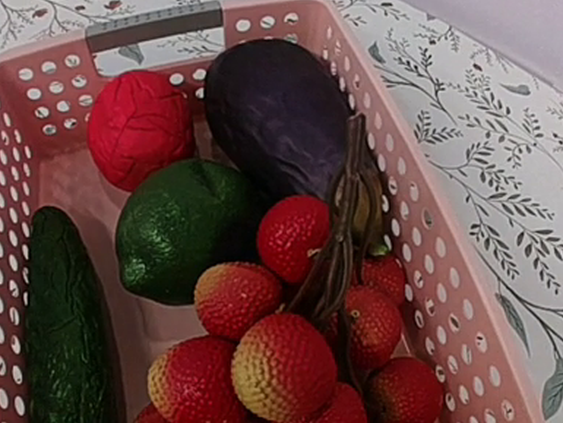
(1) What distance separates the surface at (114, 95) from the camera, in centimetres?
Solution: 25.7 centimetres
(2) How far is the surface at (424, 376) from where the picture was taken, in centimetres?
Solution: 20.8 centimetres
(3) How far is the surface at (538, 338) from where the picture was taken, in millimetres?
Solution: 254 millimetres
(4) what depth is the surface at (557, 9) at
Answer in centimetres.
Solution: 35.0 centimetres
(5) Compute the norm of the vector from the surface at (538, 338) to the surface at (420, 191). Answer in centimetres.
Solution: 12.6 centimetres
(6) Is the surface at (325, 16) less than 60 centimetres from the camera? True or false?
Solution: true
